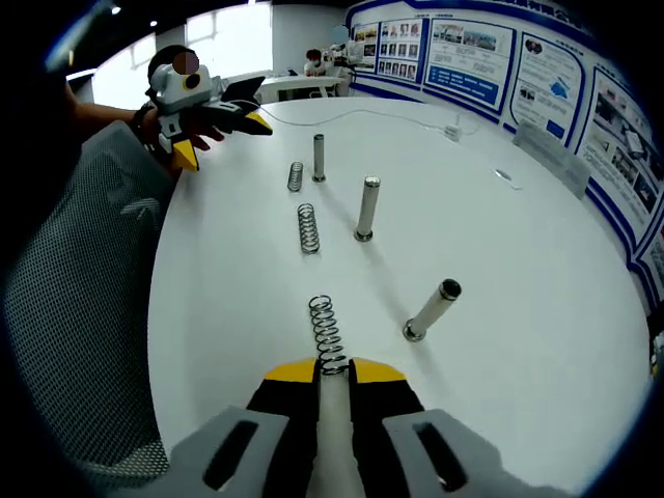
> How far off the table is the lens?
It's 14.1 centimeters up.
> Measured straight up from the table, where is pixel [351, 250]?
It's 0.0 centimeters up.
